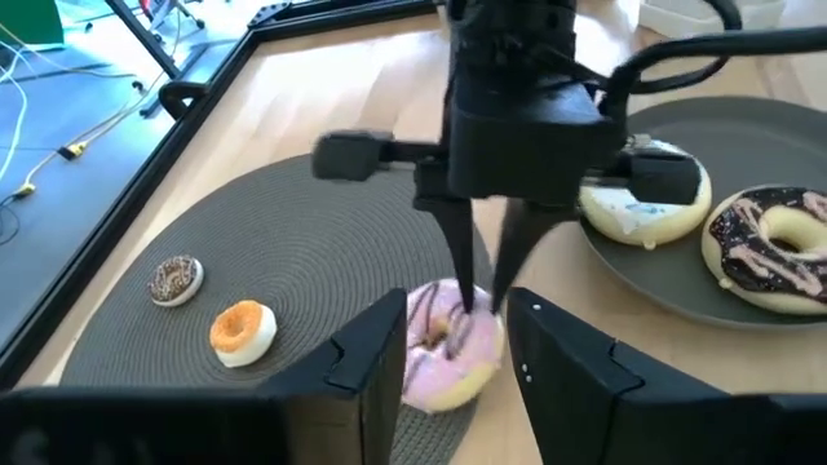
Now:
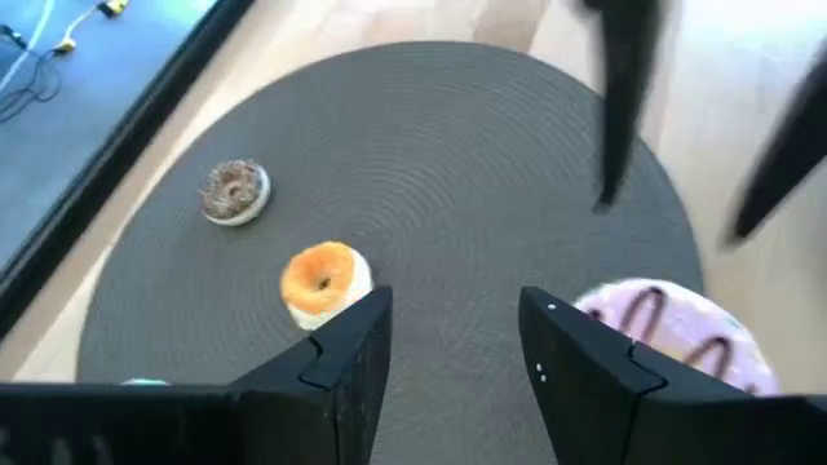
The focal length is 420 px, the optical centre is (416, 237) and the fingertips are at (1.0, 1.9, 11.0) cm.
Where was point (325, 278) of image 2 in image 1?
[240, 326]
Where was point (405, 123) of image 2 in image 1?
[302, 213]
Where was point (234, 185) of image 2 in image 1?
[174, 275]
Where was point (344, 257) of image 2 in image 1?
[254, 309]
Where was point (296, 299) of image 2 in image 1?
[220, 344]
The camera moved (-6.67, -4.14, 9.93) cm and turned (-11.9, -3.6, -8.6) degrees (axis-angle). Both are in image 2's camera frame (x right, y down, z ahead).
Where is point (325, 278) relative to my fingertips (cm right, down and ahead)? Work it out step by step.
Same point in image 1: (240, 326)
Lens distortion: small
Without the rotation = (240, 326) rotated by (11.9, 3.6, 8.6) degrees = (268, 213)
Disparity in y = 213 − 278 = -65 px
Pixels from centre = 213 − 237 = -24 px
Depth = (focal length × move down − pixels from centre × move ahead) ÷ disparity = (420 × (-4.14) − (-24) × 9.93) ÷ (-65) = (-1738.8 − (-238.32)) ÷ (-65) = -1500.48 ÷ (-65) = 23.1 cm
Right of the camera = (x − centre x) × depth ÷ focal length = (325 − 416) × 23.1 ÷ 420 = -5.0 cm
Down from the camera = (y − centre y) × depth ÷ focal length = (278 − 237) × 23.1 ÷ 420 = 2.3 cm
Offset = (right, down, depth) − fingertips = (-5.0, 2.3, 23.1) − (1.0, 1.9, 11.0) = (-6.0, 0.4, 12.1) cm
Between the fingers? no
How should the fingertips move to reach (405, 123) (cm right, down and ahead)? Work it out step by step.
Same point in image 1: (302, 213)
Lens distortion: small
Without the rotation = (302, 213) rotated by (11.9, 3.6, 8.6) degrees = (338, 109)
Disparity in x = 338 − 405 = -67 px
Pixels from centre = 338 − 416 = -78 px
Depth = (focal length × move right − pixels from centre × move ahead) ÷ disparity = (420 × (-6.67) − (-78) × 9.93) ÷ (-67) = (-2801.4 − (-774.54)) ÷ (-67) = -2026.86 ÷ (-67) = 30.3 cm
Right of the camera = (x − centre x) × depth ÷ focal length = (405 − 416) × 30.3 ÷ 420 = -0.8 cm
Down from the camera = (y − centre y) × depth ÷ focal length = (123 − 237) × 30.3 ÷ 420 = -8.2 cm
Offset = (right, down, depth) − fingertips = (-0.8, -8.2, 30.3) − (1.0, 1.9, 11.0) = (-1.8, -10.1, 19.3) cm
Between the fingers? no
